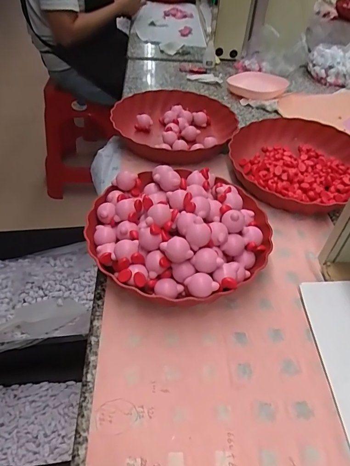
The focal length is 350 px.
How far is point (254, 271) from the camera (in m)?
0.42
